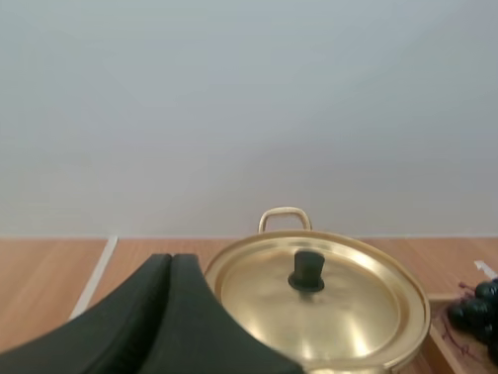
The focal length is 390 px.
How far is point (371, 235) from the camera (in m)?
0.513
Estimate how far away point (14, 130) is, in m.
0.468
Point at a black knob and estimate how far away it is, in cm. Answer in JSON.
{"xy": [306, 270], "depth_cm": 28.4}
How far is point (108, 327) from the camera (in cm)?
7.2
